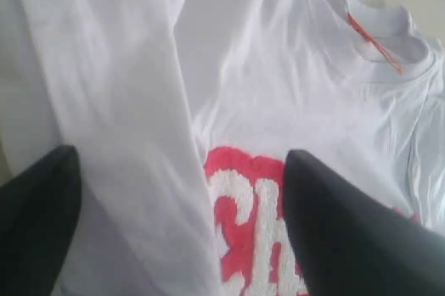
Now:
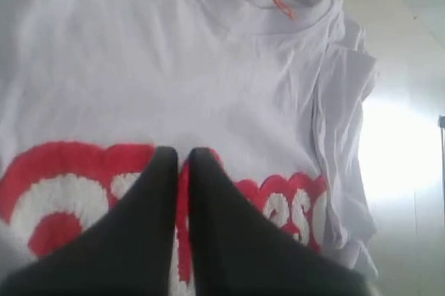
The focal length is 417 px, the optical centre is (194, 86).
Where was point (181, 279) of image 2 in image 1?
[296, 273]
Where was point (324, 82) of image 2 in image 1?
[422, 130]
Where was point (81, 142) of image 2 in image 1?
[241, 149]
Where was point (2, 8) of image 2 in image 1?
[212, 55]
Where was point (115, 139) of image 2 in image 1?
[261, 152]
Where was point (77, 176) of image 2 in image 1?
[237, 173]
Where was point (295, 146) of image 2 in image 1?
[392, 184]
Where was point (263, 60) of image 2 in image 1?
[369, 105]
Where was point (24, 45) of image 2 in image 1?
[221, 79]
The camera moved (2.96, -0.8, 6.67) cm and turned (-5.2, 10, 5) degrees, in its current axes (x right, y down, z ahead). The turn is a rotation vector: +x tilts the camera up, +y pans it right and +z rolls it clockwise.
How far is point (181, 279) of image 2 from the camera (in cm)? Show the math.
Same point in image 1: (296, 273)
Lens distortion: small
Corrected for the turn = (296, 273) rotated by (5.2, -10, -5) degrees = (232, 219)
Disparity in y = 219 - 279 = -60 px
Pixels from centre = 219 - 86 = 133 px
Depth = (focal length · move down - pixels from centre · move ahead) / disparity = (417 · (-0.8) - 133 · 6.67) / (-60) = (-333.6 - 887.11) / (-60) = -1220.71 / (-60) = 20.3 cm
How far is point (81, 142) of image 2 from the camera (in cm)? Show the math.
Same point in image 1: (241, 149)
Lens distortion: small
Corrected for the turn = (241, 149) rotated by (5.2, -10, -5) degrees = (172, 109)
Disparity in x = 172 - 81 = 91 px
Pixels from centre = 172 - 194 = -22 px
Depth = (focal length · move right - pixels from centre · move ahead) / disparity = (417 · 2.96 - (-22) · 6.67) / 91 = (1234.32 - (-146.74)) / 91 = 1381.06 / 91 = 15.2 cm
